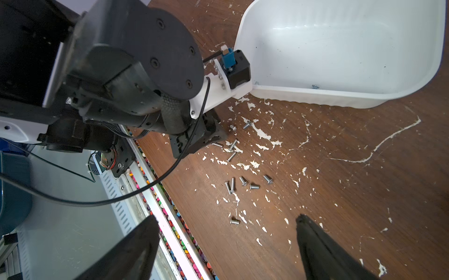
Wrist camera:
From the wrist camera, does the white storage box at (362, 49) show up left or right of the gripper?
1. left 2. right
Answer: 2. right
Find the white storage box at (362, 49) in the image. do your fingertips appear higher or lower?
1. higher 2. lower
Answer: 2. lower
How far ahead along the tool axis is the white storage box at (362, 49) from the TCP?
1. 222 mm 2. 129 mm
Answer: 1. 222 mm
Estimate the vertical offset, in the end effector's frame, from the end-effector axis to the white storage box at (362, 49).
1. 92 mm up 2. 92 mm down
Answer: 1. 92 mm up
